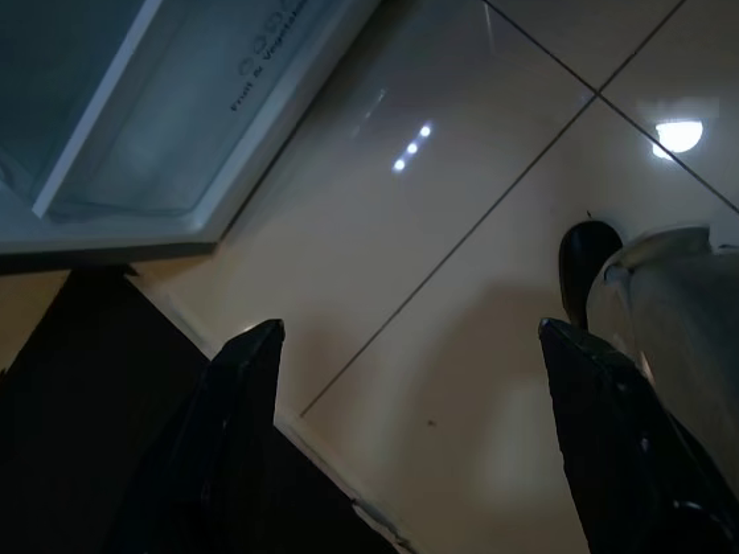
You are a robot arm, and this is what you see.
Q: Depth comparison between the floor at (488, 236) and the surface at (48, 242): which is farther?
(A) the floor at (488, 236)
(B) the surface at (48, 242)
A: (A)
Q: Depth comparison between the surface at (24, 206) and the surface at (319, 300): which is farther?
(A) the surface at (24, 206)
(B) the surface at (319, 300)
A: (B)
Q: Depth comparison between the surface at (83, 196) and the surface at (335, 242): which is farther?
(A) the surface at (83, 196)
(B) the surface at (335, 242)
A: (B)
